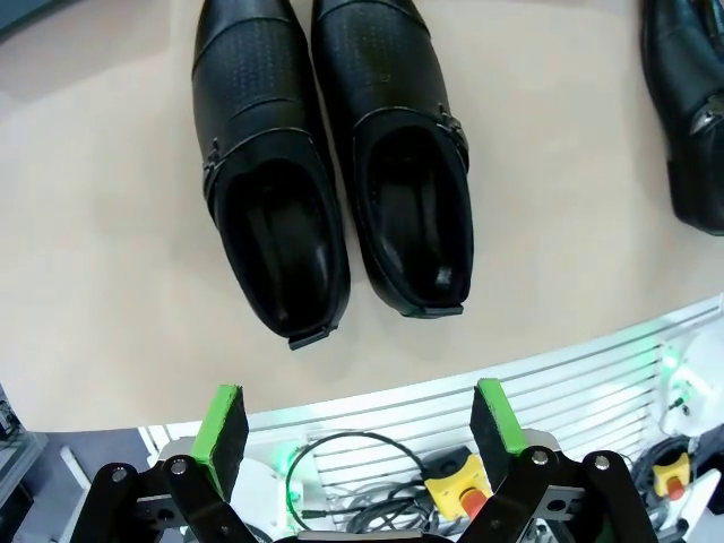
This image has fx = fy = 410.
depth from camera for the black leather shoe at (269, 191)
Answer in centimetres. 21.6 cm.
